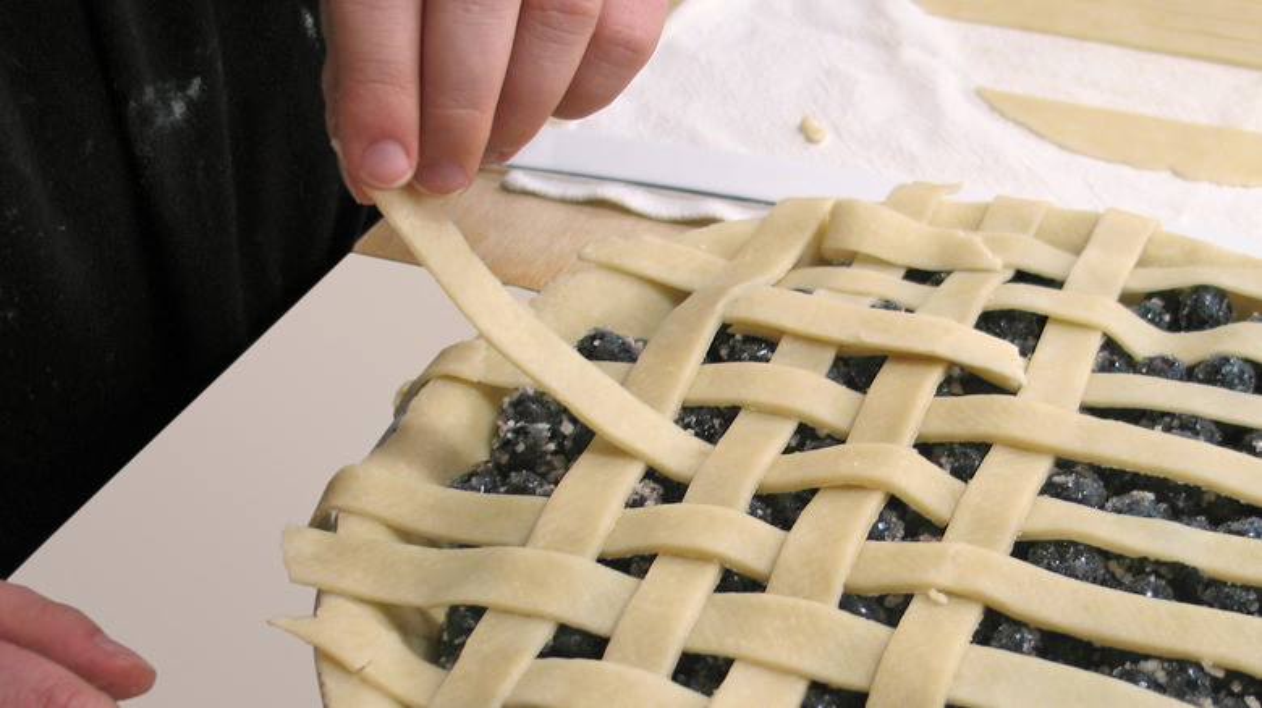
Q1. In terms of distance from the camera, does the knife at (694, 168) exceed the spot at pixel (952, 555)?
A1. Yes.

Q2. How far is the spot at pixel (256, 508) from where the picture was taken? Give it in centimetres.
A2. Somewhere near 47.7 centimetres.

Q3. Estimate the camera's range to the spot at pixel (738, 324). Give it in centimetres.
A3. Somewhere near 44.1 centimetres.

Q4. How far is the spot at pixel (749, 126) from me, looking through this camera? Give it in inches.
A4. Maybe 25.4 inches.

